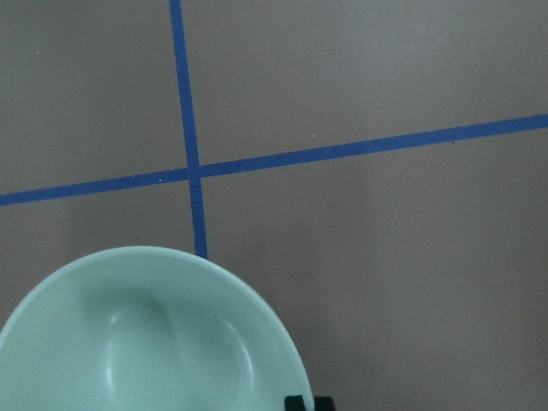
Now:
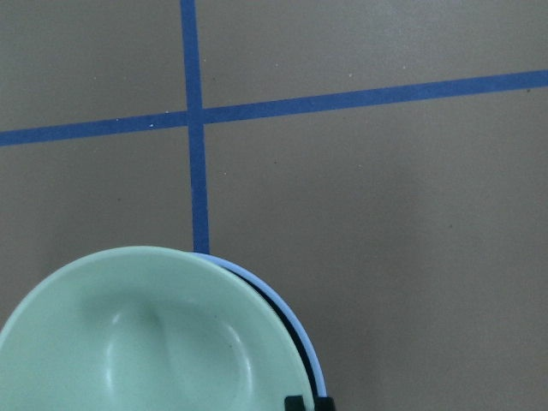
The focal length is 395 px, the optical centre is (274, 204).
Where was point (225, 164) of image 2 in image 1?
[219, 209]
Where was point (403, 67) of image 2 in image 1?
[354, 127]
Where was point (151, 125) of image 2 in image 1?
[159, 180]
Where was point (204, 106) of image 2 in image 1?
[200, 164]
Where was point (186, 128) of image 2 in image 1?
[187, 181]
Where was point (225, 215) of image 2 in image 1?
[220, 249]
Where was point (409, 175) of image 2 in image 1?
[361, 213]
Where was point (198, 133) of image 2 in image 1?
[196, 185]
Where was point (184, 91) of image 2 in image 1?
[184, 152]
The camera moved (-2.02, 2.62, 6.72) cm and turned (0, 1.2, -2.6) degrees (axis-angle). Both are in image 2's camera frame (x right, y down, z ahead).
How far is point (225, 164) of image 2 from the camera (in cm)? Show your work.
Match in image 1: (219, 209)
Lens distortion: small
Without the rotation = (219, 209) rotated by (0, -1.2, 2.6) degrees = (210, 206)
Parallax in y = 206 − 164 = 42 px
Pixels from centre = 206 − 204 = 2 px
Depth = (focal length × move down − pixels from centre × move ahead) ÷ parallax = (395 × 2.62 − 2 × 6.72) ÷ 42 = (1034.9 − 13.44) ÷ 42 = 1021.46 ÷ 42 = 24.3 cm
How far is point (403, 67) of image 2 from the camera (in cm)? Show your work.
Match in image 1: (354, 127)
Lens distortion: small
Without the rotation = (354, 127) rotated by (0, -1.2, 2.6) degrees = (349, 131)
Parallax in y = 131 − 67 = 64 px
Pixels from centre = 131 − 204 = -73 px
Depth = (focal length × move down − pixels from centre × move ahead) ÷ parallax = (395 × 2.62 − (-73) × 6.72) ÷ 64 = (1034.9 − (-490.56)) ÷ 64 = 1525.46 ÷ 64 = 23.8 cm
